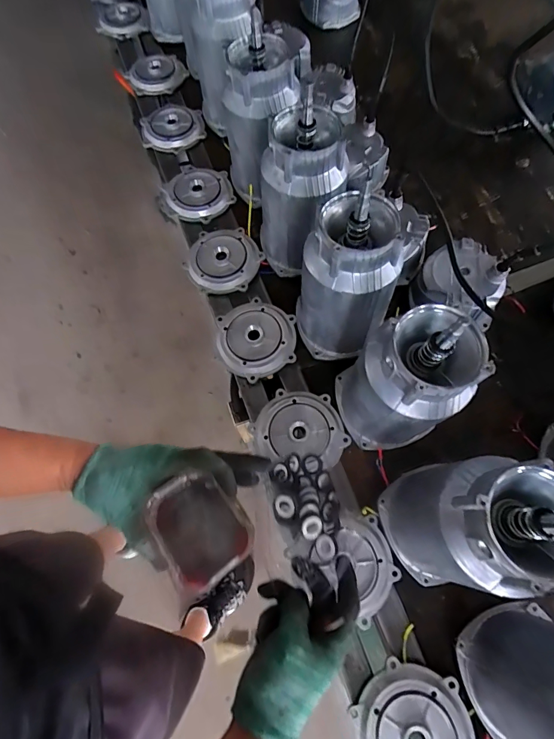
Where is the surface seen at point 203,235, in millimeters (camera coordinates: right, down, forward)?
(-131, -240, 676)

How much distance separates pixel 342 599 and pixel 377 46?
3.805ft

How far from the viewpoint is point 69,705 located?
389mm

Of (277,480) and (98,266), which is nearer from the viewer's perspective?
(277,480)

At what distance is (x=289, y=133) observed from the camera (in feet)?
1.677

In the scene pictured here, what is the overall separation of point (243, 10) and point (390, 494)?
0.793 m

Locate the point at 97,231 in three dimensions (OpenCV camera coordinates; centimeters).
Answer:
(-79.0, -60.6, 165.8)

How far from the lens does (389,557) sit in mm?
474

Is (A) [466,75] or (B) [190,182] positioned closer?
(B) [190,182]

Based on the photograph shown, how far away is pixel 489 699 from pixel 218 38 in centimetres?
100.3

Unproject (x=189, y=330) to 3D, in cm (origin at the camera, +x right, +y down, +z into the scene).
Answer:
(-35.5, -16.0, 153.7)

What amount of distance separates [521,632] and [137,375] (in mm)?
1444

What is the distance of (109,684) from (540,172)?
3.448 feet

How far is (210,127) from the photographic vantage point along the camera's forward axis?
2.507 ft

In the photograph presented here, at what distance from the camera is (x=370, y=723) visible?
16.22 inches

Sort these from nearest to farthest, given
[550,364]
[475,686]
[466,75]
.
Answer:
[475,686], [550,364], [466,75]

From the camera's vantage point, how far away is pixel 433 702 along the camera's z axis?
1.360 ft

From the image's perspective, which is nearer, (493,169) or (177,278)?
(493,169)

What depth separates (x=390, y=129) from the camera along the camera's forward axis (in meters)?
0.766

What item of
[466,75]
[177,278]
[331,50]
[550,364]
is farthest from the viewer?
[177,278]

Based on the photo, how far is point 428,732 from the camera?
1.329 feet

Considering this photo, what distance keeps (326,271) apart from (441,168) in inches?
19.62

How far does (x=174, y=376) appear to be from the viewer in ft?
5.126
